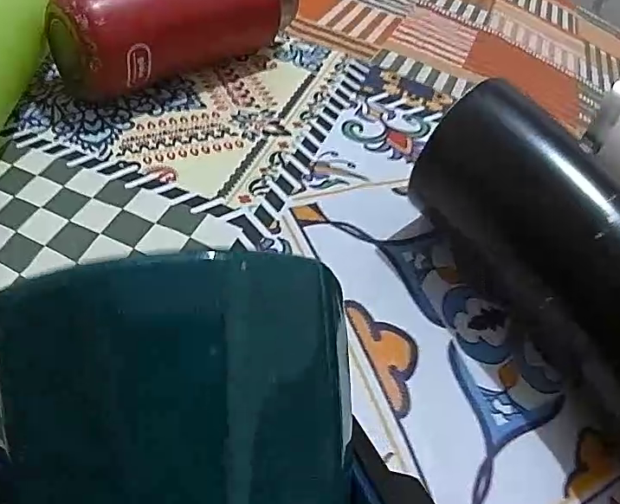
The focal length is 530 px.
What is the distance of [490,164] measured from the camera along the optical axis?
163 millimetres

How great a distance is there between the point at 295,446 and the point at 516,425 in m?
0.116

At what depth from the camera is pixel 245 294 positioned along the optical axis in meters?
0.075

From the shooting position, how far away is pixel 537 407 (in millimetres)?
170

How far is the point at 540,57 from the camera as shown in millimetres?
783

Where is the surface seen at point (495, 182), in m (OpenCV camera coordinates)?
(0.060, -0.022, 0.163)

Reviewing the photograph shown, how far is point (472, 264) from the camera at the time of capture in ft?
0.663

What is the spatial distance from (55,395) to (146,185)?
147mm

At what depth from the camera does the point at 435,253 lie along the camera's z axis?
207 millimetres

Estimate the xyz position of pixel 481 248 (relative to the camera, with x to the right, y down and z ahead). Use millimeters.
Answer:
(58, -2, 174)

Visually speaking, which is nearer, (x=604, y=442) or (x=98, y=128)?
(x=604, y=442)

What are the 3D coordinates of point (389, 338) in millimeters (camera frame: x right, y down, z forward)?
(27, 28, 177)

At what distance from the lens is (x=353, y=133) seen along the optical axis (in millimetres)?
250

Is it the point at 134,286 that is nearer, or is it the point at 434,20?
the point at 134,286

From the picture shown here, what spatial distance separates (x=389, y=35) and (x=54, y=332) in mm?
742

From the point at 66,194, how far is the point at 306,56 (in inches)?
6.38

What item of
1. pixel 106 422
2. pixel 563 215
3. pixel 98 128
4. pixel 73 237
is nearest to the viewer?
pixel 106 422

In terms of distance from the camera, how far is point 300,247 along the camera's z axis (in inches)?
7.74

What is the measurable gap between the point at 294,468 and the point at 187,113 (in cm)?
19.8

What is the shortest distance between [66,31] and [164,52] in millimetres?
45

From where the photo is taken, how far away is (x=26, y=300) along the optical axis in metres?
0.072

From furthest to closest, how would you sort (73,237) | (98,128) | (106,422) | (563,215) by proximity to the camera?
(98,128) > (73,237) > (563,215) > (106,422)
